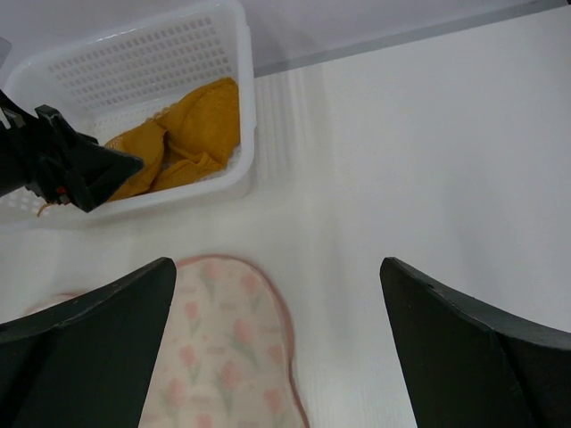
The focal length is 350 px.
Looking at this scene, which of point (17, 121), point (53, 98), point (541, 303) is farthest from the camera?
point (53, 98)

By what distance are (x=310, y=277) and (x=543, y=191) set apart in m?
0.26

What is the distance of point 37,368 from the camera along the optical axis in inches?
2.60

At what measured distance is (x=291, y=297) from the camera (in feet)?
1.26

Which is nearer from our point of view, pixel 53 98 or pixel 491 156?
pixel 491 156

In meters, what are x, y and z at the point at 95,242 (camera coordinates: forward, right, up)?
(0.474, -0.260, -0.034)

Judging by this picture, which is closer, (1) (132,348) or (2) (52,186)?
(1) (132,348)

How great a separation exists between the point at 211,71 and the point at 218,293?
0.993 ft

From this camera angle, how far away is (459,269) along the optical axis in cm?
35.4

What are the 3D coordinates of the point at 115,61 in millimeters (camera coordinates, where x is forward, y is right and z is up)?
(464, -228, 208)

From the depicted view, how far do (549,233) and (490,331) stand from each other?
350mm

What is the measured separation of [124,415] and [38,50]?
541 mm

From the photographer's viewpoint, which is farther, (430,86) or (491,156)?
(430,86)

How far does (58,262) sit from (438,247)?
0.49 m

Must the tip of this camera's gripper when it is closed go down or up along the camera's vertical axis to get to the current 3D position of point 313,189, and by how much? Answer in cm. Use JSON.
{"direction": "up", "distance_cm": 5.4}

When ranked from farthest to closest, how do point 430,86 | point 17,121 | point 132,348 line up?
point 430,86, point 17,121, point 132,348

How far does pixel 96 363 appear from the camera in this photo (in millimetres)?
87

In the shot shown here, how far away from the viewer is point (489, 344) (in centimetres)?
7.3

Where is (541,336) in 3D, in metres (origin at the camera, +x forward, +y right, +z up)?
(0.071, 0.052, -0.024)

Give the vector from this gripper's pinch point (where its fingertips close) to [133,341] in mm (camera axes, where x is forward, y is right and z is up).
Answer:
(-41, -43, -19)

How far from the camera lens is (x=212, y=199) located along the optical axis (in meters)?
0.45

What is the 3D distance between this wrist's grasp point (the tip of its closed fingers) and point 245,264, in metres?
0.27

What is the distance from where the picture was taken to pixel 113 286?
0.10 meters

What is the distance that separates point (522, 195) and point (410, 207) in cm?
11.3

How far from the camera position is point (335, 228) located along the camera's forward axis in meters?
0.40

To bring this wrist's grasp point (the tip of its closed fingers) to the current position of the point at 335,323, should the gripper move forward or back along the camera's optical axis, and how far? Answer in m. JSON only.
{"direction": "forward", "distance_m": 0.215}

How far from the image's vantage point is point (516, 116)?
1.304 ft
